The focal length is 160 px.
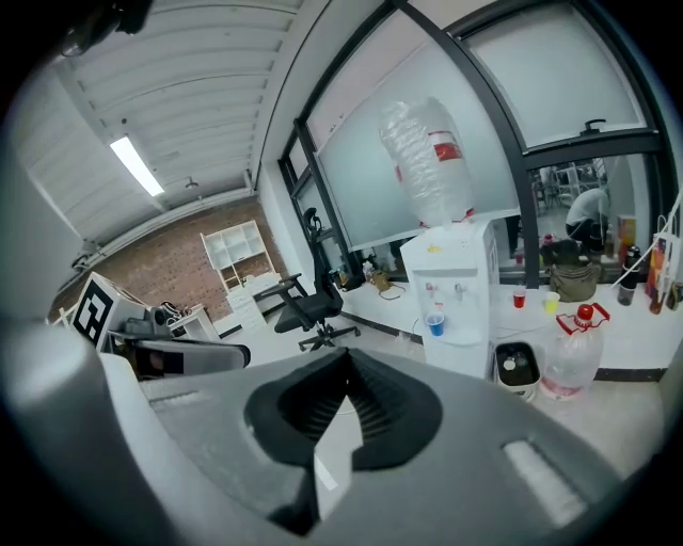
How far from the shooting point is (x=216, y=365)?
113 millimetres

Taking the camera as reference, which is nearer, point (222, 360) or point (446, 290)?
point (222, 360)

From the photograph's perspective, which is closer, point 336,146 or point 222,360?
point 222,360

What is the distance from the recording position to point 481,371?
47.9 centimetres

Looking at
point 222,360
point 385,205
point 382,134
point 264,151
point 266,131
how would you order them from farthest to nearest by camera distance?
point 264,151
point 266,131
point 385,205
point 382,134
point 222,360

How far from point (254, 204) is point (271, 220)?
72.5 centimetres

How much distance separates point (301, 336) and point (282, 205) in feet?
6.588

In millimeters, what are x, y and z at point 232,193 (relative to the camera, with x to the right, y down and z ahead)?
(-2216, -1513, 2651)

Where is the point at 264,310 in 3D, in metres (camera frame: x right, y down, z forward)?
(-1.608, 0.823, 3.003)

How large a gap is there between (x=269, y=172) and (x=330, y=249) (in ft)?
5.486

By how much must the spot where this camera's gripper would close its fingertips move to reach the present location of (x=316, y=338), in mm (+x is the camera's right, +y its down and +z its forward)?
(-258, 603, 1356)

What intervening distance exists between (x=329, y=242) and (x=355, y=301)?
117.6cm

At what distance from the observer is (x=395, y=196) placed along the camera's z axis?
121.3 centimetres

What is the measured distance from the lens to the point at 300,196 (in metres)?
2.388

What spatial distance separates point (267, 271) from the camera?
316.8cm

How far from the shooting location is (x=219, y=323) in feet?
8.767

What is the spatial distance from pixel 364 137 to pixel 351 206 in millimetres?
688

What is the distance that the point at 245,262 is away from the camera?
294.2cm

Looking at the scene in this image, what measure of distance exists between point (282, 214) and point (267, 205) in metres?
0.755

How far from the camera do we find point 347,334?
64.73 inches

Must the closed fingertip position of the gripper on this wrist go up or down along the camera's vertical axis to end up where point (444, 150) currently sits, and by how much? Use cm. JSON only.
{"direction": "up", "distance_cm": 42.8}

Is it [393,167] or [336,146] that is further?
[336,146]

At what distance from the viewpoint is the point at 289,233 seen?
2.481 metres

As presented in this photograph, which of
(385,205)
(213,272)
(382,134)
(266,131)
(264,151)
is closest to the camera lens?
(382,134)

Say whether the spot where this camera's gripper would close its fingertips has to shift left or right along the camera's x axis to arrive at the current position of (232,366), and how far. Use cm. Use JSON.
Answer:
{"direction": "left", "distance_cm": 10.1}

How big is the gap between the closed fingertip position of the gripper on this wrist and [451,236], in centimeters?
50.0

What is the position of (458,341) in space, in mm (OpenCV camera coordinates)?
(442, 279, 521)
